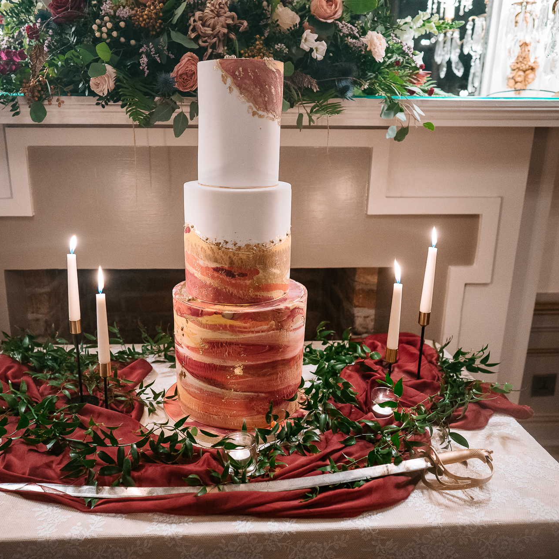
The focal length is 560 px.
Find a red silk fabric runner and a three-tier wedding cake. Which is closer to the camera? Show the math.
Red silk fabric runner: pixel (232, 501), depth ≈ 91.9 cm
Three-tier wedding cake: pixel (239, 257), depth ≈ 104.8 cm
Comparison: 91.9 < 104.8
Closer to the camera: red silk fabric runner
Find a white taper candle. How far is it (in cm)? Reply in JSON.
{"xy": [102, 321], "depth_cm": 105.8}
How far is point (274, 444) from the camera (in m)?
1.03
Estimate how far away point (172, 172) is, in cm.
146.5
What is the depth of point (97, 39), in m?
1.19
